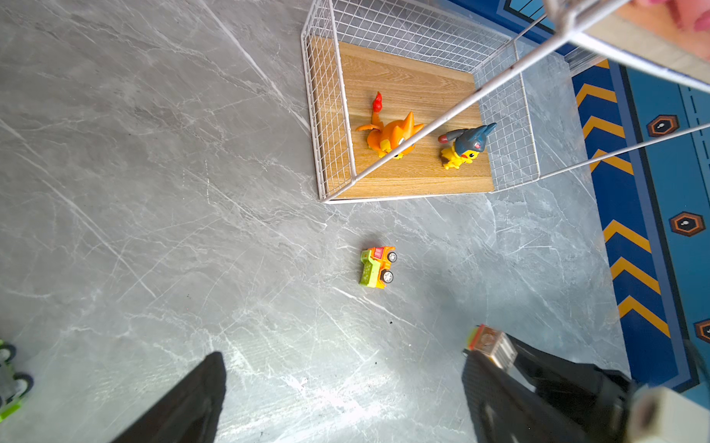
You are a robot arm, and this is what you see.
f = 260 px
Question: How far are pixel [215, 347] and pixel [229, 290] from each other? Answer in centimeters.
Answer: 4.8 cm

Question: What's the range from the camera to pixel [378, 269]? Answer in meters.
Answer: 0.292 m

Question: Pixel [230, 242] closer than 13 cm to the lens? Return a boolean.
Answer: False

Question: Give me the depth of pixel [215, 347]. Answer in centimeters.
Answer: 23.3 cm

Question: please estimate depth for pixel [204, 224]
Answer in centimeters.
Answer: 24.1 cm

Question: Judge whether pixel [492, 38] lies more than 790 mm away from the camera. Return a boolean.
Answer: False

